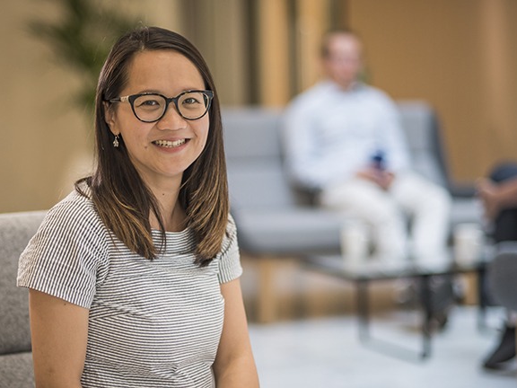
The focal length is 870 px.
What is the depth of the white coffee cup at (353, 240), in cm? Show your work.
Opposite edges: (355, 220), (354, 266)
Actual size ~ 20.7 cm
Size in the image = sqrt((355 - 354)**2 + (266 - 220)**2) = 46 px
Depth = focal length * actual size / size in the image = 870 * 20.7 / 46 = 391.5 cm
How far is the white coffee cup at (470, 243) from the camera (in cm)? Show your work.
Opposite edges: (468, 223), (468, 268)
Actual size ~ 20.0 cm
Size in the image = 268 - 223 = 45 px
Depth = focal length * actual size / size in the image = 870 * 20.0 / 45 = 386.7 cm
